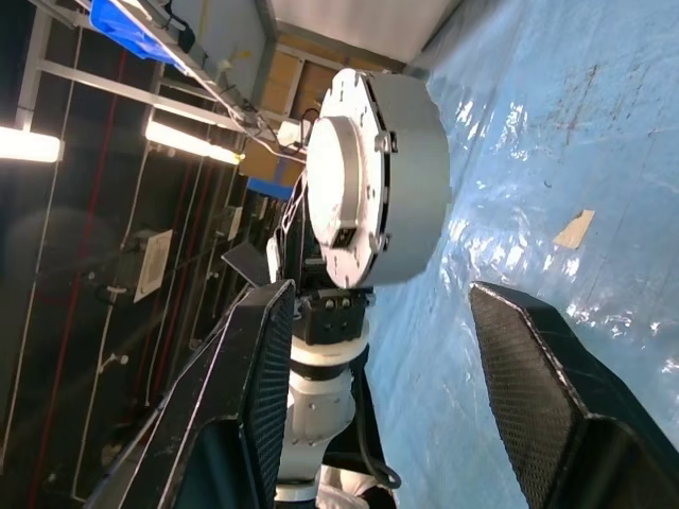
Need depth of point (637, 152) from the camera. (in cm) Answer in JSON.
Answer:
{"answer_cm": 21.5}
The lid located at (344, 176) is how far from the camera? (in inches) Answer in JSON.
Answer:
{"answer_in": 5.3}
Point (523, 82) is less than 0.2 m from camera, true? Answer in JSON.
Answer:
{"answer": false}
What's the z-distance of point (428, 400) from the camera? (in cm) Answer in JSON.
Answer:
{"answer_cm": 37.1}
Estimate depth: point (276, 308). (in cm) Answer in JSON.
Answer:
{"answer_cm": 8.2}
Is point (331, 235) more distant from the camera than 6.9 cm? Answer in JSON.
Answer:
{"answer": true}
